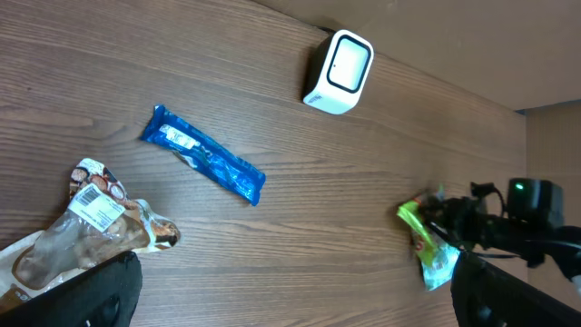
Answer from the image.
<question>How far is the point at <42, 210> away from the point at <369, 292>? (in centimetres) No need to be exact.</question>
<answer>55 centimetres</answer>
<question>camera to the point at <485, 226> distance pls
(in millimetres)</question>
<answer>511 millimetres</answer>
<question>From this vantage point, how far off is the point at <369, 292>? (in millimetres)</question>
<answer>591 millimetres</answer>
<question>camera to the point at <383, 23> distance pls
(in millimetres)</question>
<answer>551 millimetres</answer>
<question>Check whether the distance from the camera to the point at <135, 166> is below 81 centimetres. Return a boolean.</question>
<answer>True</answer>
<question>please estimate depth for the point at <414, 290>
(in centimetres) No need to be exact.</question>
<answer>65 centimetres</answer>
